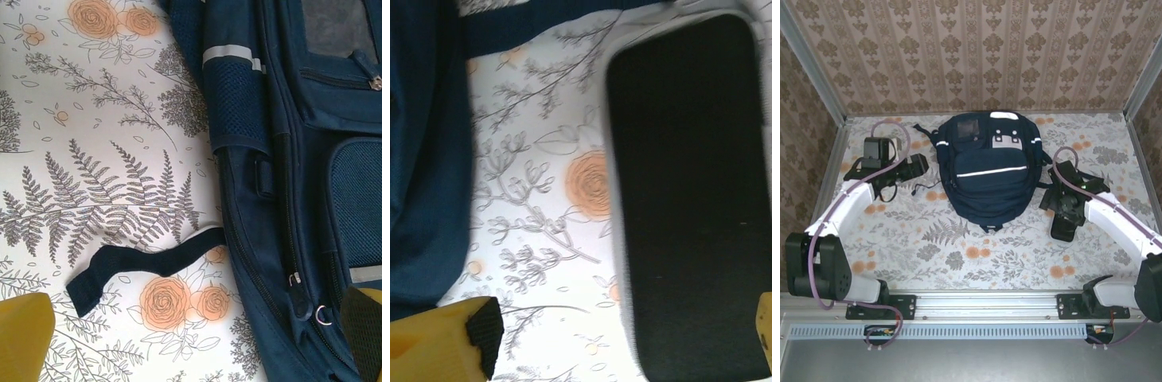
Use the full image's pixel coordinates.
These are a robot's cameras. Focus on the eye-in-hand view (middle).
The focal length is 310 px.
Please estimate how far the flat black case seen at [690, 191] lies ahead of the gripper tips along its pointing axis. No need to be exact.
About 7 cm.

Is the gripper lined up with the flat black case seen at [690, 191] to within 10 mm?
no

